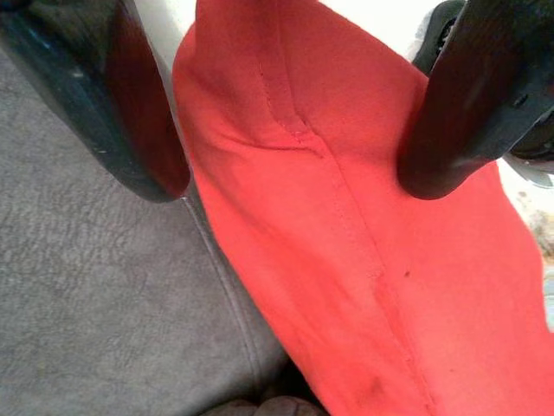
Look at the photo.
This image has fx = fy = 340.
estimated depth of the sofa fabric at (87, 303) = 0.176 m
estimated depth of the surface at (20, 386) = 0.175 m
estimated depth of the surface at (213, 341) = 0.218 m
estimated depth of the surface at (448, 246) = 0.109 m
